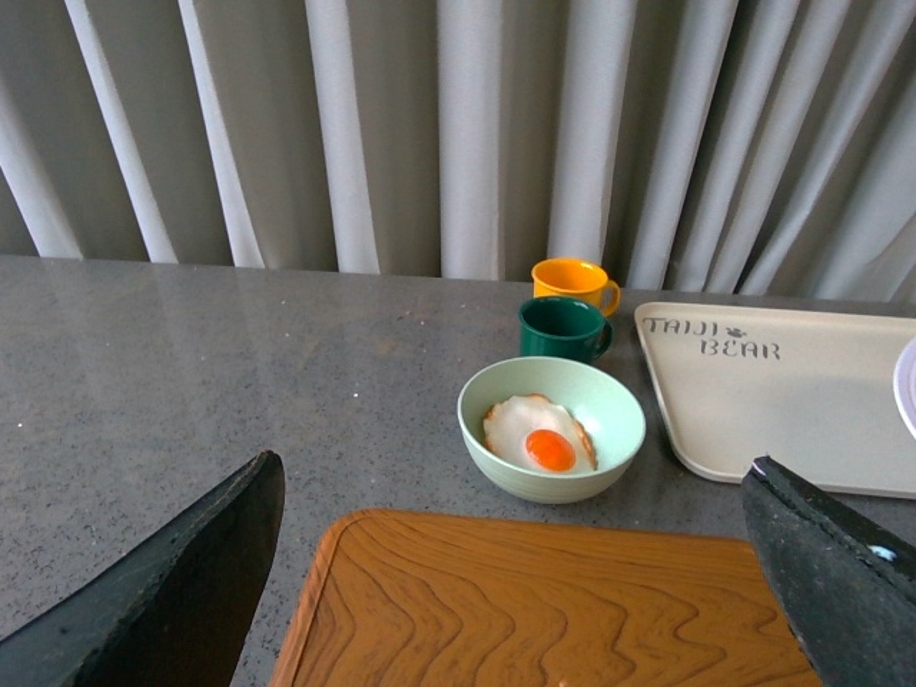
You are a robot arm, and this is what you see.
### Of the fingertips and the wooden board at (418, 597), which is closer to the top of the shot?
The fingertips are closer to the top edge than the wooden board at (418, 597).

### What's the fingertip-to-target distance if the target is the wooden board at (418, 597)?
Estimated at 247 mm.

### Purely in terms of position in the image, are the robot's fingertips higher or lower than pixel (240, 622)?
The robot's fingertips are higher in the image.

